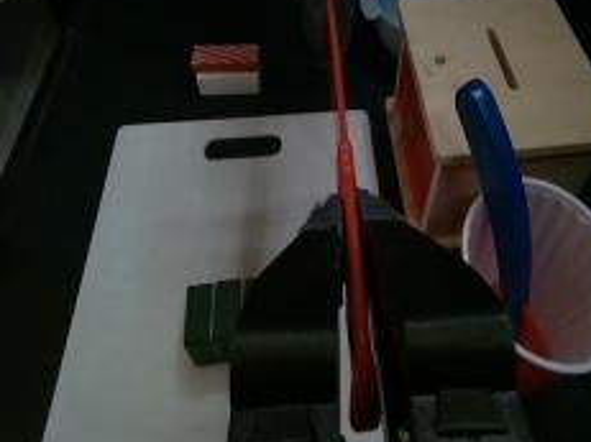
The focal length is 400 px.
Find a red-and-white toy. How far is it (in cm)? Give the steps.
Pixel: (228, 72)
Endpoints: (193, 70), (259, 70)
Span in pixels = 259 - 193 = 66 px
Actual span ≈ 7.4 cm
Depth = focal length · actual span / span in pixels = 400 · 7.4 / 66 = 44.8 cm
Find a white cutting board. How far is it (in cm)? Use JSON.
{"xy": [182, 226], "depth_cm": 37.6}
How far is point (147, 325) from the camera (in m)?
0.329
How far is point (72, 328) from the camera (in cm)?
32.6
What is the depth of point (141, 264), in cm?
35.6
